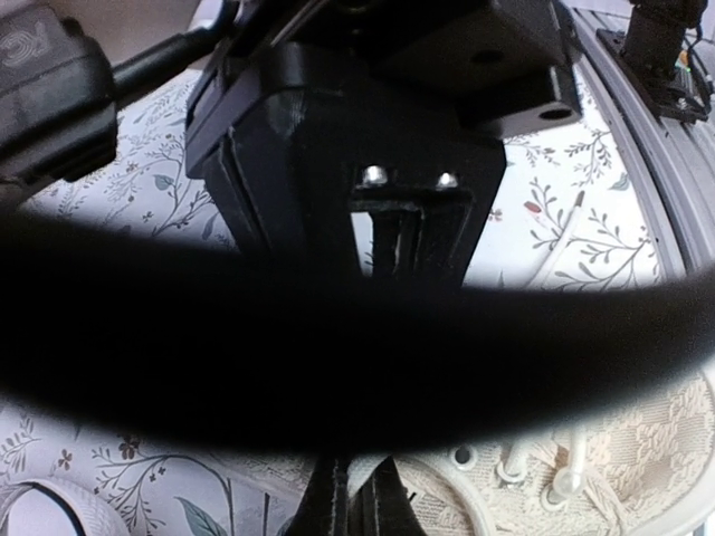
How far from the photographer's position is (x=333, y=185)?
0.204 ft

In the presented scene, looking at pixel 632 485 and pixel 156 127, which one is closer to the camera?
pixel 632 485

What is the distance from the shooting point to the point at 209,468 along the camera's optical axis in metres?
0.146

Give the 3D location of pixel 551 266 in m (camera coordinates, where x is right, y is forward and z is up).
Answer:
(0.103, 0.181, -0.002)

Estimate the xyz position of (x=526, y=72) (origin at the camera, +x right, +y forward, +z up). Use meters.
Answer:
(0.034, 0.064, 0.038)

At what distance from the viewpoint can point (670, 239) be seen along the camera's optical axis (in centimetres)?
18.3

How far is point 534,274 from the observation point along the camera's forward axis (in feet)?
0.592

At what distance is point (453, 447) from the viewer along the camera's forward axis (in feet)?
0.319

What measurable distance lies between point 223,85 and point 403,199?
0.163 ft

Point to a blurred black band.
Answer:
(336, 357)

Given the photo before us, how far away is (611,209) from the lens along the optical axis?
0.197m

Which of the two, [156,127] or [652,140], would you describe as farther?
[156,127]

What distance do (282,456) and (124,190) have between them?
259 millimetres

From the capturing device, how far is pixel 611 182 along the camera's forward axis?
0.686ft

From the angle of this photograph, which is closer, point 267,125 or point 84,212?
point 267,125

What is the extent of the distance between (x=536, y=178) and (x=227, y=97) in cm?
20.7

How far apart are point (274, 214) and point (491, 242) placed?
6.07 inches

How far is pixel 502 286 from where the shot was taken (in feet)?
0.589
